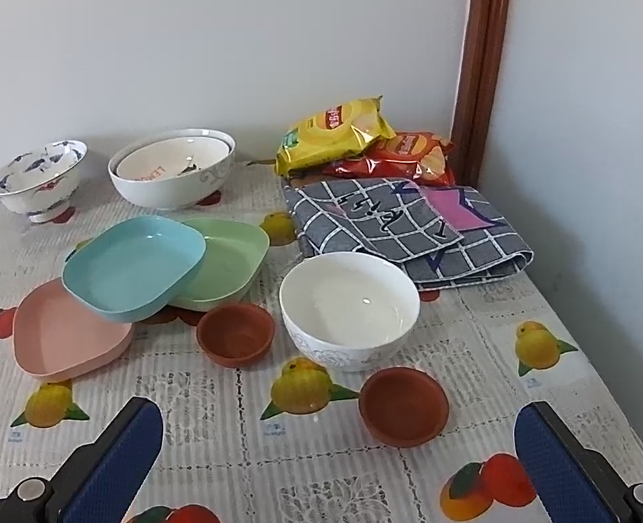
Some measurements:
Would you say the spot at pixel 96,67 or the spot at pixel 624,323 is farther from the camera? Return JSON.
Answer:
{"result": "spot at pixel 96,67"}
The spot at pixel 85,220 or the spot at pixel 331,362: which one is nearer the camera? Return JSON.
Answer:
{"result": "spot at pixel 331,362"}
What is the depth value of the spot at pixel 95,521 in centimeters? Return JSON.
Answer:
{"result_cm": 6.6}
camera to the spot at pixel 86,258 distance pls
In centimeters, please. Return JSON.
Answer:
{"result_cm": 40.5}
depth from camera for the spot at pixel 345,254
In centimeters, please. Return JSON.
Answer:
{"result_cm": 40.7}
